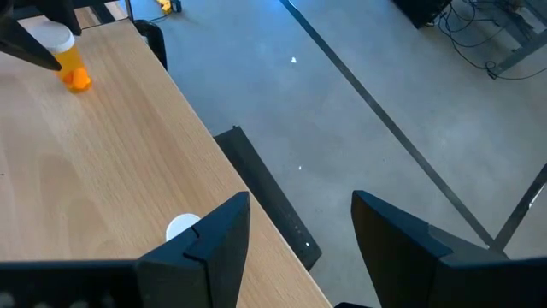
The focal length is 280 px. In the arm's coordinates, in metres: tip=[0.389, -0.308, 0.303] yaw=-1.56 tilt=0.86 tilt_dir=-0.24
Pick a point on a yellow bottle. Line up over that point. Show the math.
Yellow bottle: pixel (52, 33)
Where the gripper would land: (241, 253)
Error right in the picture ~ -0.167 m
Error up in the picture ~ 0.145 m
Picture right, in the arm's axes = (cos(yaw), sin(yaw)) = (cos(-1.56), sin(-1.56)) = (0.011, -1.000)
Picture up, in the arm's axes = (-sin(yaw), cos(yaw)) = (1.000, 0.011)
Move = error right * picture right + error up * picture up = -0.167 * (0.011, -1.000) + 0.145 * (1.000, 0.011) = (0.143, 0.169) m
Target = tip + move = (0.389, -0.308) + (0.143, 0.169) = (0.532, -0.139) m
Distance to move = sqrt(0.143**2 + 0.169**2) = 0.221 m
Already lined up (within 0.02 m)? 0.221 >= 0.02, so no
